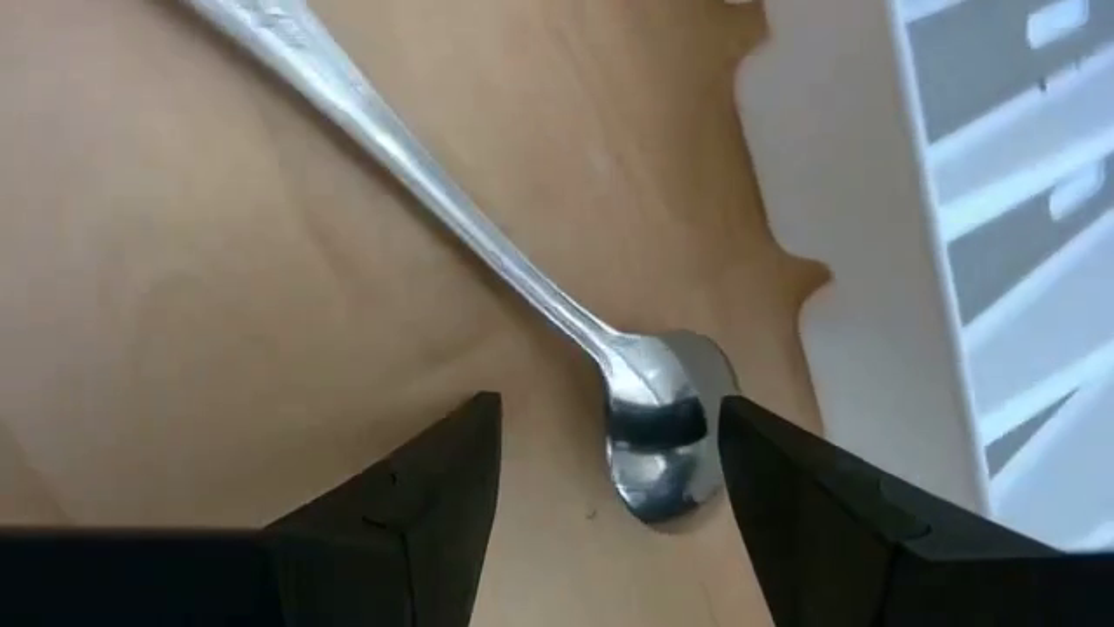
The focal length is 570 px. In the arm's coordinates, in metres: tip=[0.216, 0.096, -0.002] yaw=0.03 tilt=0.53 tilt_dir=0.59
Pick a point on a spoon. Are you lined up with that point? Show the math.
Spoon: pixel (653, 427)
Going straight down, the gripper lands at: (595, 404)
Error right in the image ≈ 0.012 m
Error up in the image ≈ -0.005 m
Image right, in the arm's axes = (cos(yaw), sin(yaw)) = (cos(0.03), sin(0.03)) = (1.000, 0.030)
Image up, in the arm's axes = (-sin(yaw), cos(yaw)) = (-0.030, 1.000)
Move = error right * image right + error up * image up = 0.012 * (1.000, 0.030) + (-0.005) * (-0.030, 1.000) = (0.012, -0.005) m
Goal = tip + move = (0.216, 0.096) + (0.012, -0.005) = (0.228, 0.091) m
Length of the move = sqrt(0.012^2 + (-0.005)^2) = 0.013 m
Lined up (within 0.02 m)? 0.013 < 0.02, so yes
